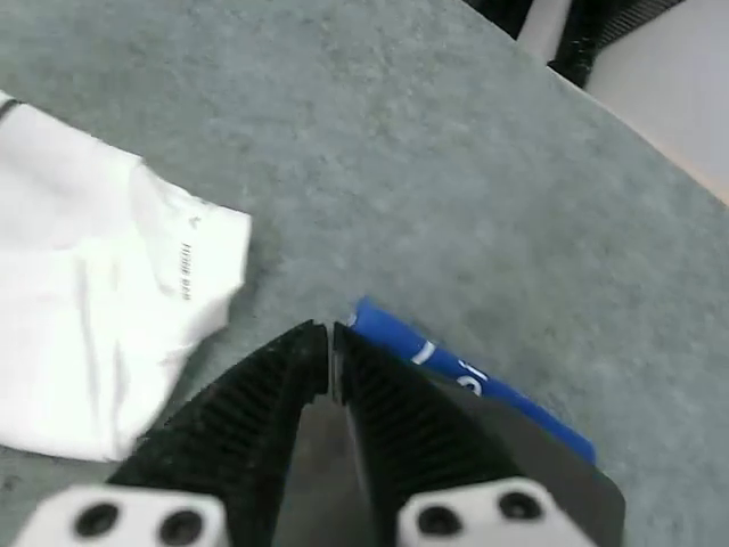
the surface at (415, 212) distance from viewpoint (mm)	283
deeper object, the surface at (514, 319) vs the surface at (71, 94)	surface at (514, 319)
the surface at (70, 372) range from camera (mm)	227
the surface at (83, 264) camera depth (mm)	232
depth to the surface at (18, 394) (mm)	220
